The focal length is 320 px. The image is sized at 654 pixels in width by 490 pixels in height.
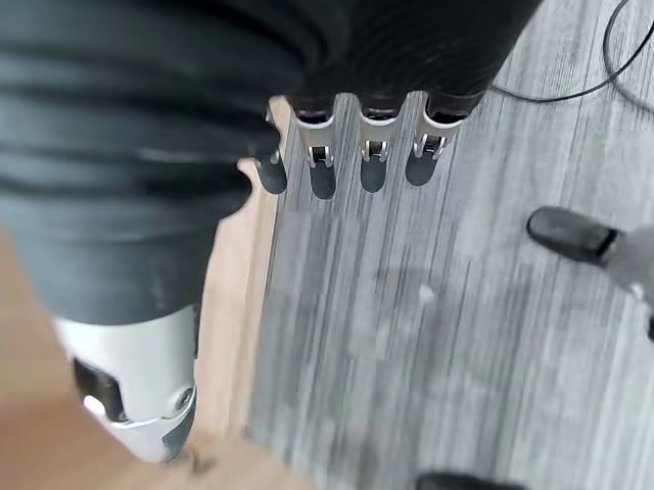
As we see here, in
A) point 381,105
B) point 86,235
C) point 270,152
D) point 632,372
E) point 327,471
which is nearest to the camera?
point 86,235

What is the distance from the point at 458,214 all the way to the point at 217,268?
19.17 inches

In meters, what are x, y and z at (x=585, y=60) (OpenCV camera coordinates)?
(0.443, -0.323, 0.518)

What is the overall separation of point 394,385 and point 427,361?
77 millimetres

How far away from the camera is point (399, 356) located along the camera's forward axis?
607mm

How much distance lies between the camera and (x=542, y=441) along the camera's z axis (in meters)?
0.523

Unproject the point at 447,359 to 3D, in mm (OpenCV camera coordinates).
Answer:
(241, 180, 578)

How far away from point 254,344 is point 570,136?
2.277 ft

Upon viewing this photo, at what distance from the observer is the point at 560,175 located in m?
0.527

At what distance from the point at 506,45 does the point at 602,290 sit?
1.990 feet

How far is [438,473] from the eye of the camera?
22.64 inches

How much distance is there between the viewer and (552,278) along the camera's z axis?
0.527 meters

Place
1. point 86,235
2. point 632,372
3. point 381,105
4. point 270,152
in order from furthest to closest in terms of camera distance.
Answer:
point 632,372 → point 381,105 → point 270,152 → point 86,235

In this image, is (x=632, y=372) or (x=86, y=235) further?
(x=632, y=372)

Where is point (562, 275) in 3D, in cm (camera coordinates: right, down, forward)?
(40.4, 2.6, 52.2)

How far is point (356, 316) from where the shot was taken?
2.099ft

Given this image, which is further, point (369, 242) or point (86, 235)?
point (369, 242)

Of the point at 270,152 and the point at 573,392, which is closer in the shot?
the point at 270,152

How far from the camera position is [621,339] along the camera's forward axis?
49.1 cm

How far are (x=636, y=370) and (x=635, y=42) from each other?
0.513 m

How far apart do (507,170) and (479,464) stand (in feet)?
1.664

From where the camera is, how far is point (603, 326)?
50.0cm

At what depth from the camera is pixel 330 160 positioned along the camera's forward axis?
6.18 inches
